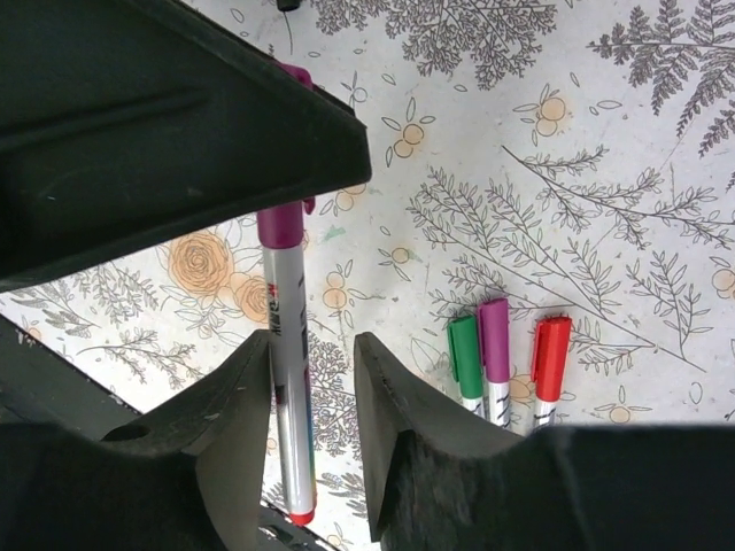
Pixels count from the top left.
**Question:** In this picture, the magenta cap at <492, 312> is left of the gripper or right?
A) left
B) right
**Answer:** B)

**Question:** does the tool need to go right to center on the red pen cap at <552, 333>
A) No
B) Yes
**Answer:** B)

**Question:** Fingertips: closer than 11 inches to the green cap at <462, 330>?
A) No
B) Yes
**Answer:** B)

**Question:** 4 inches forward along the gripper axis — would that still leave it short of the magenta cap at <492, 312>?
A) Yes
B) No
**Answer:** B)

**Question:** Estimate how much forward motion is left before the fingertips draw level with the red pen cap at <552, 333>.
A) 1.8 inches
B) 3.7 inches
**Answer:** A)

